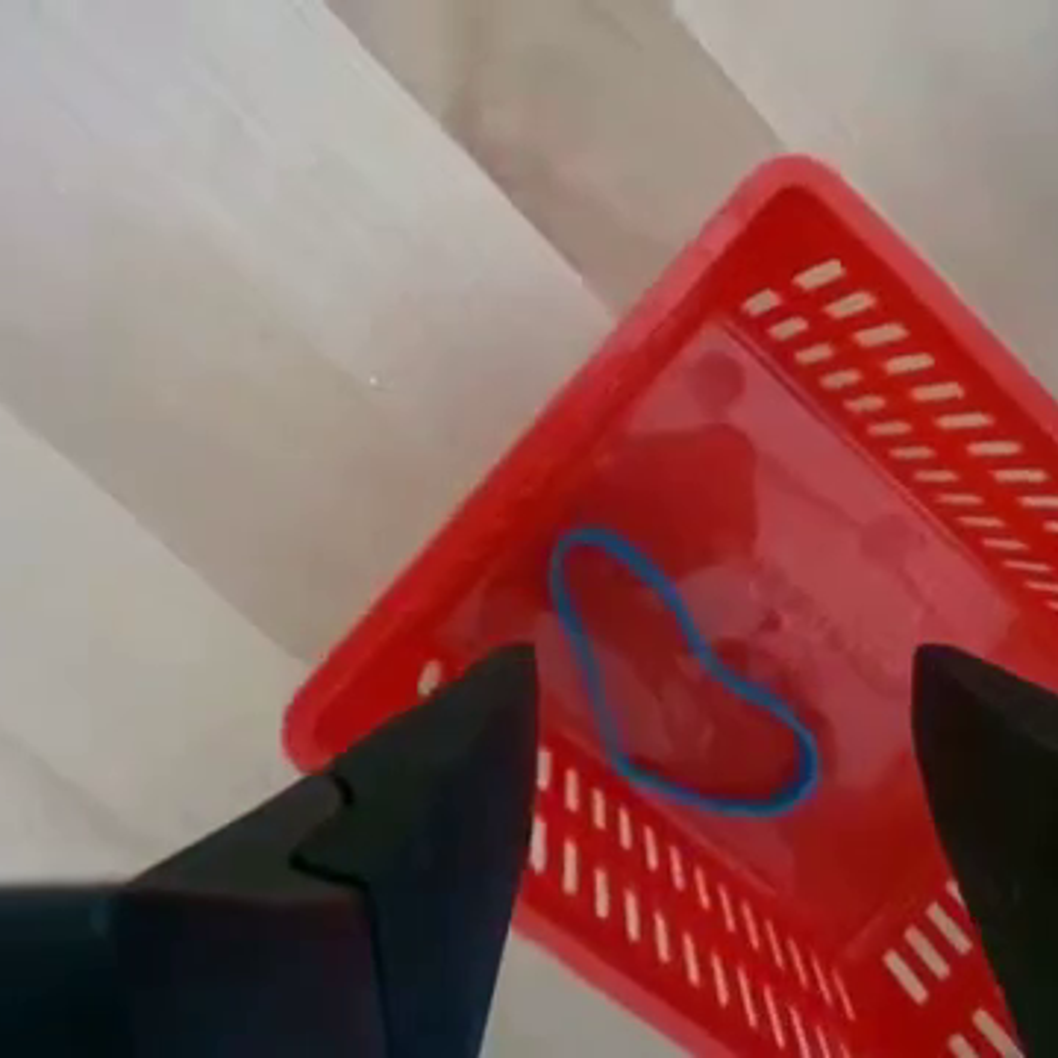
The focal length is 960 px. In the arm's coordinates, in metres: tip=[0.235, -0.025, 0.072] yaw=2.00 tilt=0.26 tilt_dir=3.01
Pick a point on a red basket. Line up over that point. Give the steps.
Red basket: pixel (806, 436)
Spot straight below the gripper: (641, 557)
Error right in the picture ≈ 0.034 m
Error up in the picture ≈ 0.025 m
Picture right, in the arm's axes = (cos(yaw), sin(yaw)) = (cos(2.00), sin(2.00)) = (-0.416, 0.909)
Picture up, in the arm's axes = (-sin(yaw), cos(yaw)) = (-0.909, -0.416)
Move = error right × picture right + error up × picture up = 0.034 × (-0.416, 0.909) + 0.025 × (-0.909, -0.416) = (-0.037, 0.021) m
New position = tip + move = (0.235, -0.025) + (-0.037, 0.021) = (0.198, -0.004) m
Distance to move = √((-0.037)² + 0.021²) = 0.043 m
Already lined up (within 0.02 m)? 0.043 ≥ 0.02, so no
